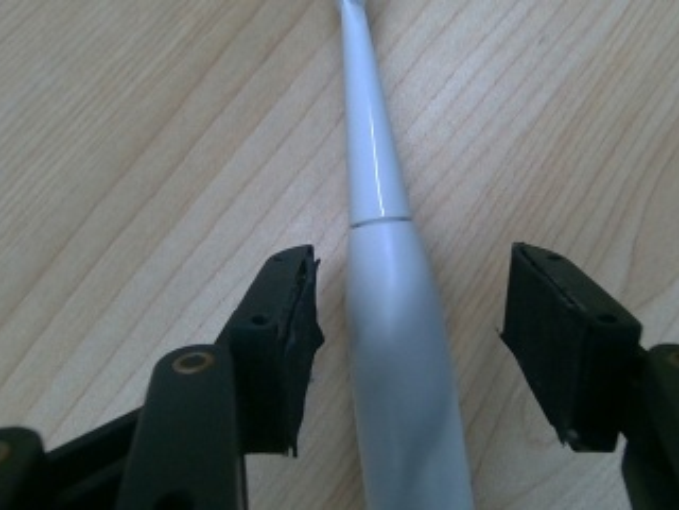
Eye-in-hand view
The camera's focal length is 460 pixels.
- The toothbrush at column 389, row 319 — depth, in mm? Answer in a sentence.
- From the viewpoint of this photo, the toothbrush at column 389, row 319 is 84mm away.
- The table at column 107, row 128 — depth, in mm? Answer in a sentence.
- From the viewpoint of this photo, the table at column 107, row 128 is 137mm away.
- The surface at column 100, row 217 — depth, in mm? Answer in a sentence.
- From the viewpoint of this photo, the surface at column 100, row 217 is 135mm away.
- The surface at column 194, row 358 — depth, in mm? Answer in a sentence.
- From the viewpoint of this photo, the surface at column 194, row 358 is 69mm away.
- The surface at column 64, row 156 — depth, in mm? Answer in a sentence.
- From the viewpoint of this photo, the surface at column 64, row 156 is 138mm away.
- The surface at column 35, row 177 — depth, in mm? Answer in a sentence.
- From the viewpoint of this photo, the surface at column 35, row 177 is 138mm away.
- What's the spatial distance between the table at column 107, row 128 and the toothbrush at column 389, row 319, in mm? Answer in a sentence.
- distance from the table at column 107, row 128 to the toothbrush at column 389, row 319 is roughly 105mm
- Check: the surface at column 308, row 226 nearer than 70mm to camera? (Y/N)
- N
